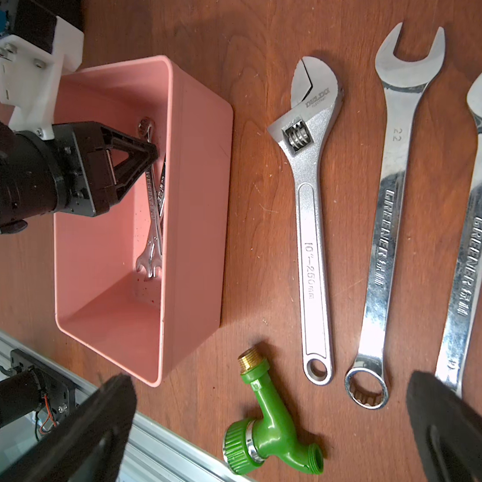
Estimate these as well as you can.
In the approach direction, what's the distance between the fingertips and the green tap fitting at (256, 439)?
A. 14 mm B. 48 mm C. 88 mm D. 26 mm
C. 88 mm
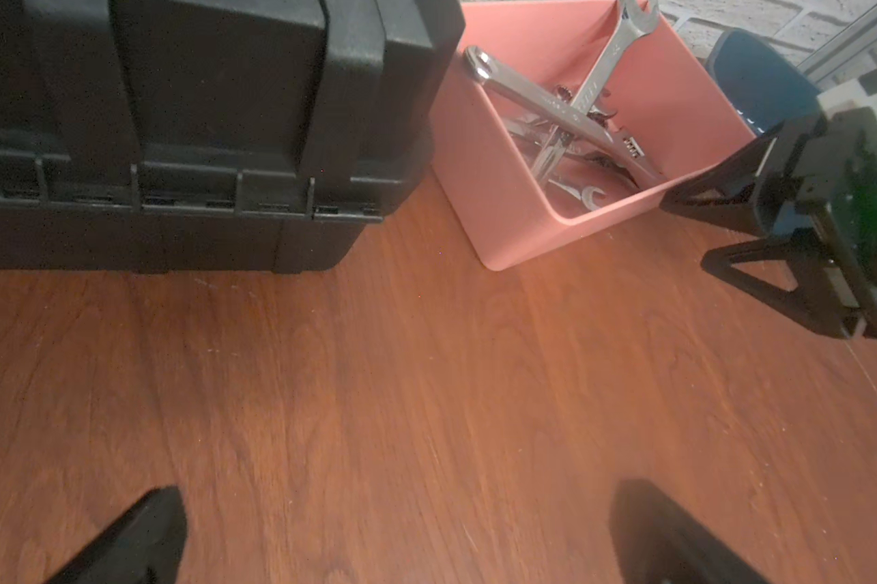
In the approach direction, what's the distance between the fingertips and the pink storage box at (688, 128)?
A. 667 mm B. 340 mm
B. 340 mm
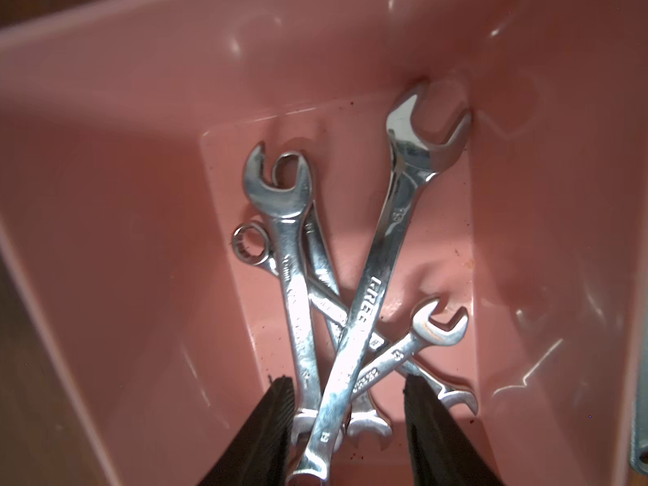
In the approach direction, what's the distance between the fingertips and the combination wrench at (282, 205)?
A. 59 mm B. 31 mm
A. 59 mm
